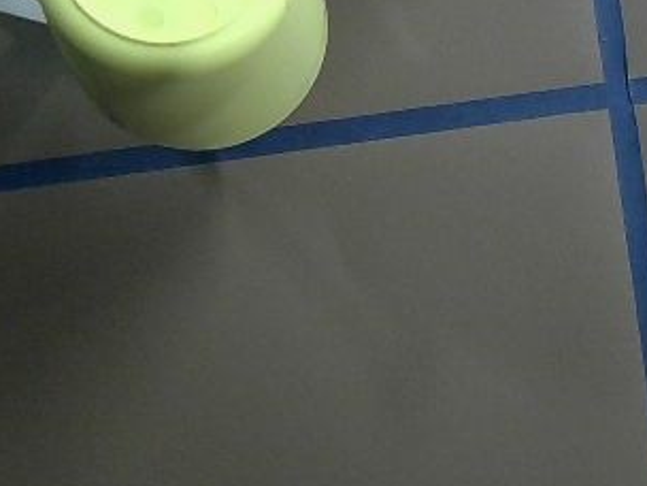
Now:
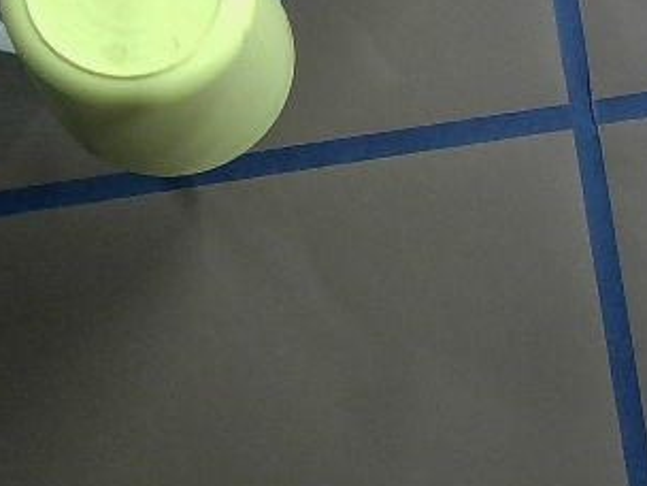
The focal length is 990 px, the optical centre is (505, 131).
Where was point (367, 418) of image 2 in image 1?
[392, 403]
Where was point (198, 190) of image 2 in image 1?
[221, 166]
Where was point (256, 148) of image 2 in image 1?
[287, 122]
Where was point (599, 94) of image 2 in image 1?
[636, 73]
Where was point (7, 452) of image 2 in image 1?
[21, 432]
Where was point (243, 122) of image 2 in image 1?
[277, 94]
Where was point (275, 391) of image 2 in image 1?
[298, 373]
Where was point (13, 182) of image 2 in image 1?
[30, 154]
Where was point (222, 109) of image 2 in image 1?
[257, 80]
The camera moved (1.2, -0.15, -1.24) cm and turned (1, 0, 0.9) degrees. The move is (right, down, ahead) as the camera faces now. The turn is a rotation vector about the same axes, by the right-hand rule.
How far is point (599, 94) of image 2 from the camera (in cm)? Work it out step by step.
Match in image 1: (636, 73)
Lens distortion: small
Corrected for the turn = (636, 73) rotated by (-1, 0, -0.9) degrees = (635, 88)
Shift in x = 635 - 599 = 36 px
Pixels from centre = 635 - 505 = 130 px
Depth = (focal length × move right - pixels from centre × move ahead) / shift = (990 × 1.2 - 130 × (-1.24)) / 36 = (1188 - (-161.2)) / 36 = 1349.2 / 36 = 37.5 cm
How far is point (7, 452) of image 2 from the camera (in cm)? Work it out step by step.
Match in image 1: (21, 432)
Lens distortion: small
Corrected for the turn = (21, 432) rotated by (-1, 0, -0.9) degrees = (23, 459)
Shift in x = 23 - 7 = 16 px
Pixels from centre = 23 - 505 = -482 px
Depth = (focal length × move right - pixels from centre × move ahead) / shift = (990 × 1.2 - (-482) × (-1.24)) / 16 = (1188 - 597.68) / 16 = 590.32 / 16 = 36.9 cm
